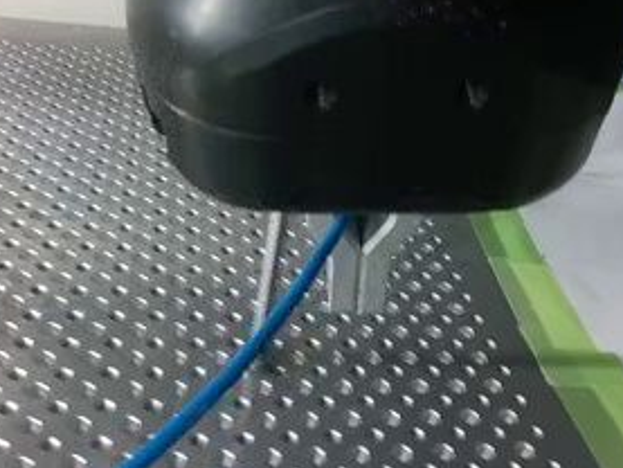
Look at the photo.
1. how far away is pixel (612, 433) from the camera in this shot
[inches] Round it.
About 13in.
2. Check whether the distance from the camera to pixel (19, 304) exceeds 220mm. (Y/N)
Y
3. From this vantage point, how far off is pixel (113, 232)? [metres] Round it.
I'd say 0.40m.
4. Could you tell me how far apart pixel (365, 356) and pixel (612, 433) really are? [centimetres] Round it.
They're about 13cm apart.
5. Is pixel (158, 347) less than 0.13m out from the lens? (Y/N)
N
